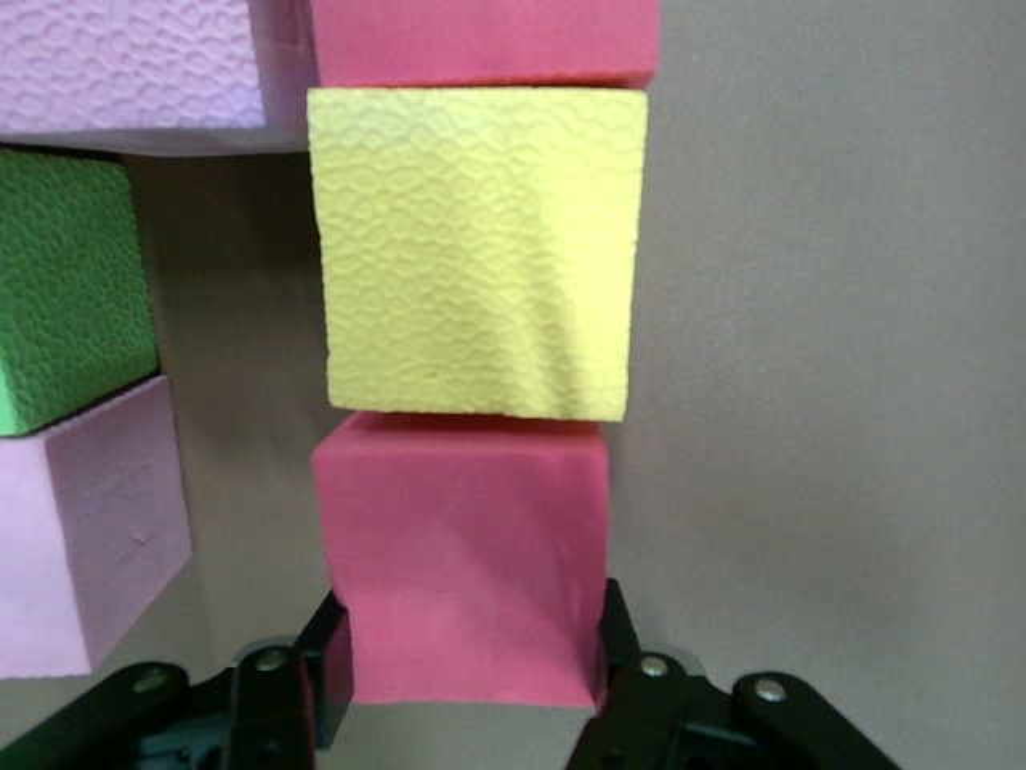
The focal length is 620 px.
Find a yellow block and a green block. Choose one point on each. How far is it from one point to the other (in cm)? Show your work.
Yellow block: at (478, 207), depth ≈ 11.2 cm
Green block: at (76, 320), depth ≈ 15.2 cm
Gap in the image plane ≈ 10.3 cm
Depth gap = 15.2 − 11.2 = 4.0 cm
Straight-line distance = √(gap in the image plane² + depth gap²) = √(10.3² + 4.0²) = 11.0 cm
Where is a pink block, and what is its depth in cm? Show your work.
Pixel: (465, 522)
Opposite edges: (327, 556), (605, 561)
Size in pixels = √((605 − 327)² + (561 − 556)²) = 278 px
Physical size ≈ 5.8 cm
Distance = focal length × physical size / size in pixels = 620 × 5.8 / 278 = 12.9 cm
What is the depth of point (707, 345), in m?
0.176
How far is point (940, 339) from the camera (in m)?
0.171
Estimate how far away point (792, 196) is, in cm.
16.3
